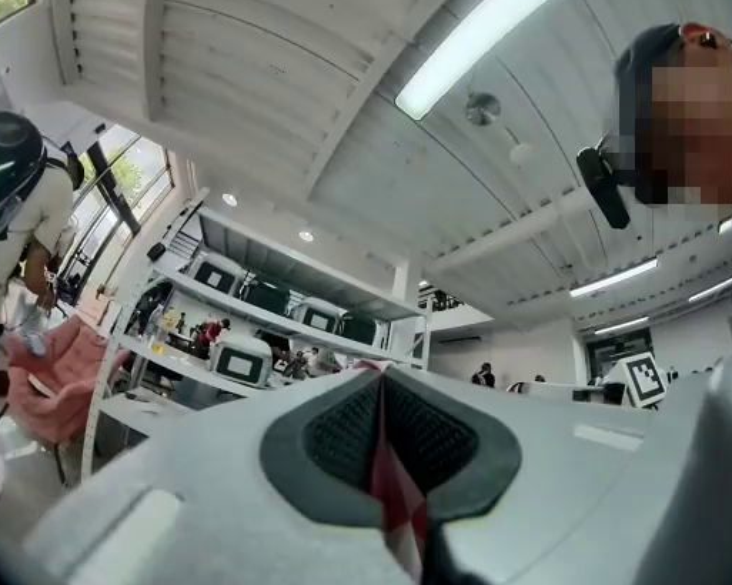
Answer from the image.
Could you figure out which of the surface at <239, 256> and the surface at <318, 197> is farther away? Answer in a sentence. I think the surface at <318, 197>.
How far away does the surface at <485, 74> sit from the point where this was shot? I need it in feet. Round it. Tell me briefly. Close to 3 feet.
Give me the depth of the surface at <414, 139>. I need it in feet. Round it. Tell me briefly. 5 feet, roughly.
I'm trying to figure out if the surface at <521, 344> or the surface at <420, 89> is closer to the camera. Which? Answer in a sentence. The nearer one is the surface at <420, 89>.
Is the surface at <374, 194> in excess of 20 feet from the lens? No
